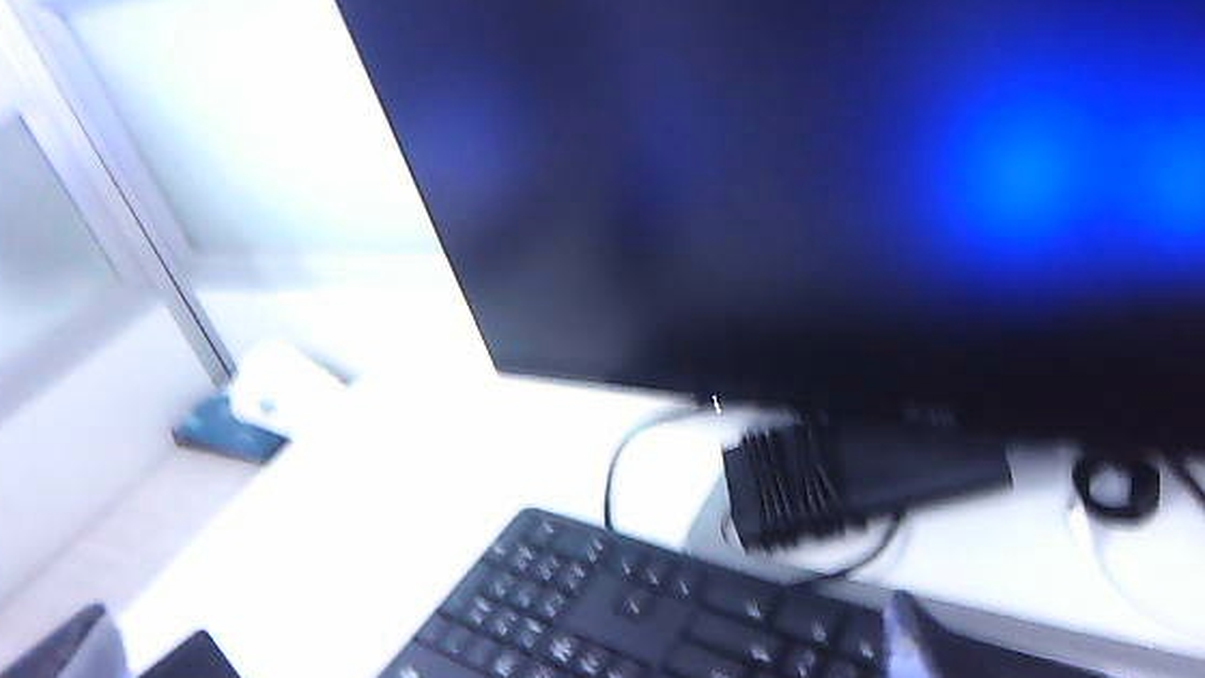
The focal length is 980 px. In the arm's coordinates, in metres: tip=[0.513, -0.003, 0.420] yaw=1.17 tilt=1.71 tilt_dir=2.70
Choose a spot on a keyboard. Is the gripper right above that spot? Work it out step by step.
Keyboard: pixel (584, 640)
Where the gripper would land: below the picture
Gap right in the picture ≈ -0.094 m
Gap up in the picture ≈ 0.304 m
Picture right, in the arm's axes = (cos(yaw), sin(yaw)) = (cos(1.17), sin(1.17)) = (0.390, 0.921)
Picture up, in the arm's axes = (-sin(yaw), cos(yaw)) = (-0.921, 0.390)
Move = gap right * picture right + gap up * picture up = -0.094 * (0.390, 0.921) + 0.304 * (-0.921, 0.390) = (-0.317, 0.032) m
New position = tip + move = (0.513, -0.003) + (-0.317, 0.032) = (0.196, 0.029) m
Length of the move = sqrt((-0.317)^2 + 0.032^2) = 0.319 m
Lined up (within 0.02 m)? 0.319 >= 0.02, so no
